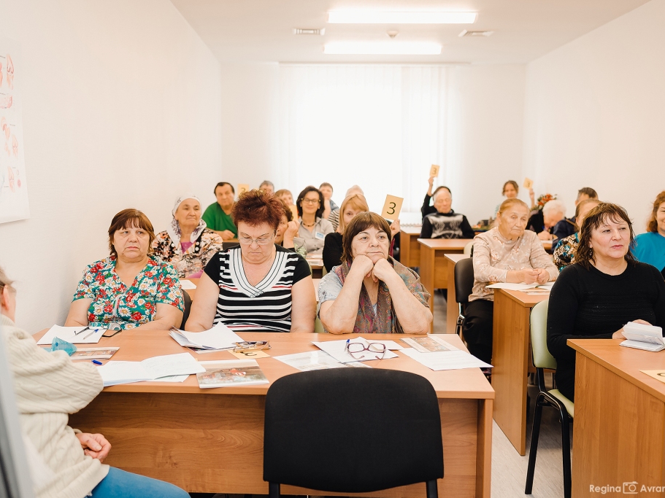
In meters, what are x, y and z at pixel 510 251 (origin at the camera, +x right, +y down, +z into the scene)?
(1.22, 0.02, 3.82)

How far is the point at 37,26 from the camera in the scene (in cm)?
255

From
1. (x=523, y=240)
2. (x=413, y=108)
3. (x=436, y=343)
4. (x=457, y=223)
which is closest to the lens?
(x=436, y=343)

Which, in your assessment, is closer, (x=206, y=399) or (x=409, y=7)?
(x=206, y=399)

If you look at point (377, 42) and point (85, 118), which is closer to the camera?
point (85, 118)

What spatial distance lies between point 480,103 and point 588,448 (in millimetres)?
7199

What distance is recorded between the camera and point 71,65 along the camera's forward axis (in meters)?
2.93

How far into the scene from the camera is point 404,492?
1774 mm

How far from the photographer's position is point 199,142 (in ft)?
21.7

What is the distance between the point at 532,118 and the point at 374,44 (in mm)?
2853

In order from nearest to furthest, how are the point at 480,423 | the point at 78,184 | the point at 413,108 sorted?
the point at 480,423, the point at 78,184, the point at 413,108

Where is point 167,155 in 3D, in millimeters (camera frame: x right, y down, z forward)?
(-1493, -845, 4980)

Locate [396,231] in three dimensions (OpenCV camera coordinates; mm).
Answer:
(567, -157, 4971)

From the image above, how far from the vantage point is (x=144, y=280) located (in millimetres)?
2719

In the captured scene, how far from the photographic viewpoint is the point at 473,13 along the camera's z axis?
567cm

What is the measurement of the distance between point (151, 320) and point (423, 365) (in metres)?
1.46

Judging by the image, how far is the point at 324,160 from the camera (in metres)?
8.48

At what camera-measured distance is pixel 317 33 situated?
647 centimetres

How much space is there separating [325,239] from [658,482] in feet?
8.31

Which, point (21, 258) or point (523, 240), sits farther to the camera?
point (523, 240)

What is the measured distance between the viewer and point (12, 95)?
7.50ft

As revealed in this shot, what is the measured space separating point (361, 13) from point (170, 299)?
4.12m

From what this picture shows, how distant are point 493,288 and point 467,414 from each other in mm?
1791
